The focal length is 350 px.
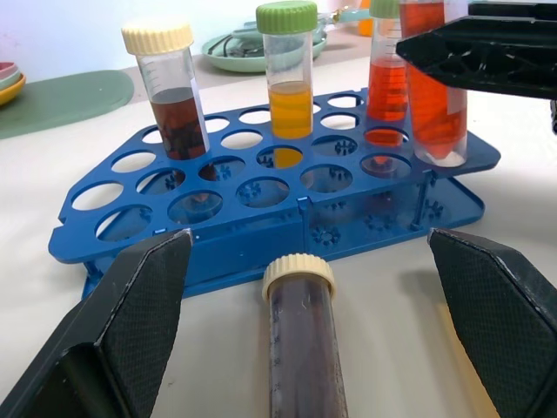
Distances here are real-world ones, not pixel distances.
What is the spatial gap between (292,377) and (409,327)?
68 mm

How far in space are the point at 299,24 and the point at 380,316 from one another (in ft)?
0.506

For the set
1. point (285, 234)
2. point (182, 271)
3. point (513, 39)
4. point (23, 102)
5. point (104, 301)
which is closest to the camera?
point (104, 301)

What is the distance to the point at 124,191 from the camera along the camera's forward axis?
0.199 meters

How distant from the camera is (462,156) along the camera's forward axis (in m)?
0.186

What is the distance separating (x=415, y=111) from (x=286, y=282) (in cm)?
11.2

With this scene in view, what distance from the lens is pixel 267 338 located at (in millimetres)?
166

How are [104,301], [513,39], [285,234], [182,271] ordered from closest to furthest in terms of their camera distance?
1. [104,301]
2. [182,271]
3. [513,39]
4. [285,234]

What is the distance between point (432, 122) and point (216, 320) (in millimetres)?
149

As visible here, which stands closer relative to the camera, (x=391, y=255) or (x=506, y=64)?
(x=506, y=64)

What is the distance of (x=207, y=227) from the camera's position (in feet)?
0.546

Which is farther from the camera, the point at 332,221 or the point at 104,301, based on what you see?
the point at 332,221

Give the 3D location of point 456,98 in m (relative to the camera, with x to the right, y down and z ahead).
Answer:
(0.085, -0.054, 0.166)

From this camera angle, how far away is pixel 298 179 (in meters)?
0.190

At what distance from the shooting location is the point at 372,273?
0.628 feet

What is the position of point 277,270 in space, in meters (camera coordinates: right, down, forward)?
(-0.001, 0.027, 0.161)

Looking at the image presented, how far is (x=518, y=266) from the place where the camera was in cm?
7.1

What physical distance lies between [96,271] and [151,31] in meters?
0.133

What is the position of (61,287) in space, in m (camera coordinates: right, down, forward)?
(-0.127, 0.045, 0.201)

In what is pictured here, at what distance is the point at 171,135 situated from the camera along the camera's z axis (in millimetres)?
211

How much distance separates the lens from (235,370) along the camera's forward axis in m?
0.154

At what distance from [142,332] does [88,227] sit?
5.08 inches

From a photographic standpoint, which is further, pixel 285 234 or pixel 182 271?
pixel 285 234
